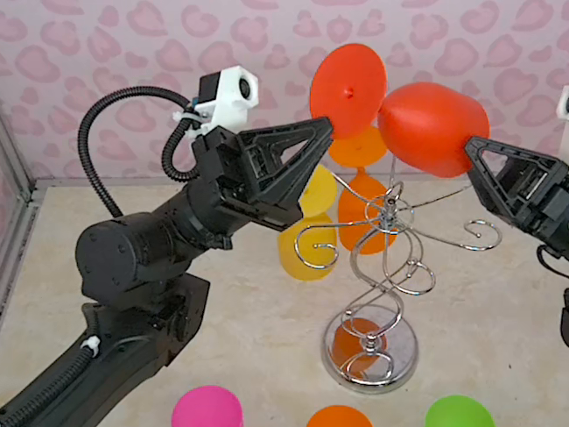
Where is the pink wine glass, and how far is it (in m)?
(207, 422), 0.792 m
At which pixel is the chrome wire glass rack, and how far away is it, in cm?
(370, 347), 98.4 cm
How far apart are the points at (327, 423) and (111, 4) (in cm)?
69.1
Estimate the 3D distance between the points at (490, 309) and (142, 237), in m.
0.70
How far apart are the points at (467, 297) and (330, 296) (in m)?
0.22
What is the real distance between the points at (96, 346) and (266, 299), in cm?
54.9
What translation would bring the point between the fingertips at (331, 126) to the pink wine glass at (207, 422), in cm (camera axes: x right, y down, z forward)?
-13.8, 31.3, 26.8
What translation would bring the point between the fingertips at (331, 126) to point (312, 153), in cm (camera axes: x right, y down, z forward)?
-1.5, 2.2, -0.4
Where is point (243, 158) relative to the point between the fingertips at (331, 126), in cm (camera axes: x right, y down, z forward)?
-7.1, 2.4, 1.1
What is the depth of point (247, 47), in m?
1.06
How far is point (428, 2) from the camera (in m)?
1.00
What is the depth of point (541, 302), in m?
1.05
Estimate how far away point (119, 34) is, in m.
1.03
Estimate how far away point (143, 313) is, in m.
0.57
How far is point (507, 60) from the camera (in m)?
1.08
